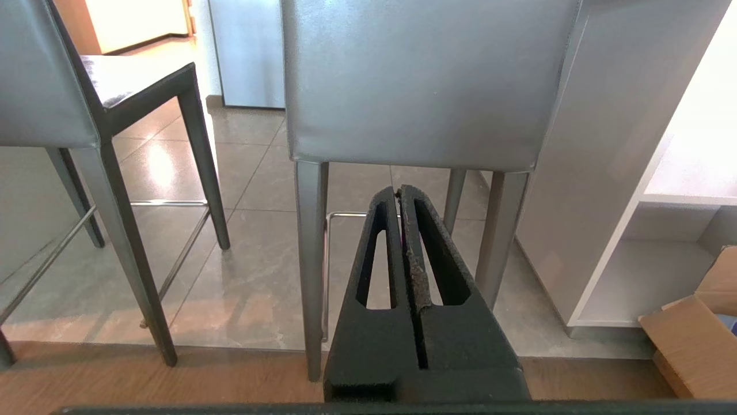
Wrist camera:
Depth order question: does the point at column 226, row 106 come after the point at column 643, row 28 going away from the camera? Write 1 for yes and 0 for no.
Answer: 1
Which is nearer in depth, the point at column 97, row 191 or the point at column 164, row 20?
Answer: the point at column 97, row 191
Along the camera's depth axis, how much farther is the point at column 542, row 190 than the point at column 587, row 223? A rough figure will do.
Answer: around 213 mm
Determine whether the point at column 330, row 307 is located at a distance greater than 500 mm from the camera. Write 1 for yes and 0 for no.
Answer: 1
